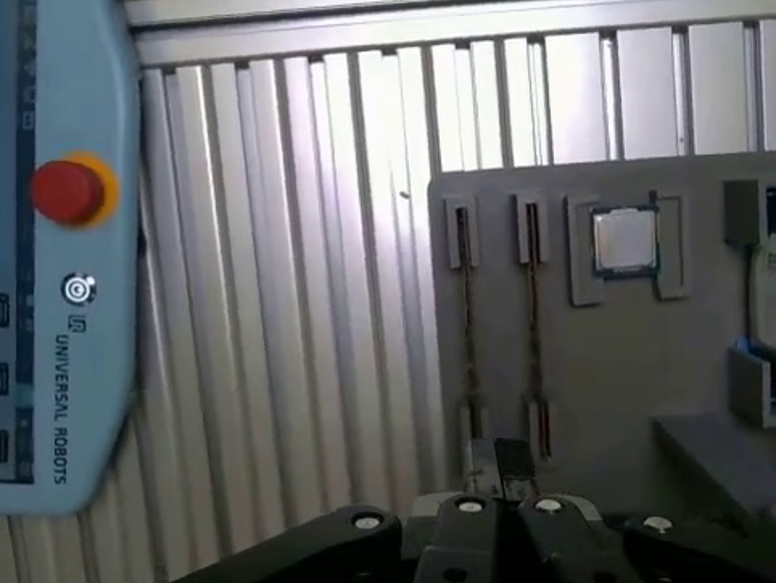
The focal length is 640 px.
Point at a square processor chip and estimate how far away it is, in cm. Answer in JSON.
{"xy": [623, 240], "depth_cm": 33.4}
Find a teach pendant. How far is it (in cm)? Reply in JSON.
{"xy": [5, 195], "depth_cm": 31.5}
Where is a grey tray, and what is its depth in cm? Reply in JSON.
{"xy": [633, 385], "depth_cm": 35.3}
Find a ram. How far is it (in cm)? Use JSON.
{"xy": [535, 340], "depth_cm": 34.8}
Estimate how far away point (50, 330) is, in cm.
31.8
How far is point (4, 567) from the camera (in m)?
0.36
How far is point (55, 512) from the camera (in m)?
0.33
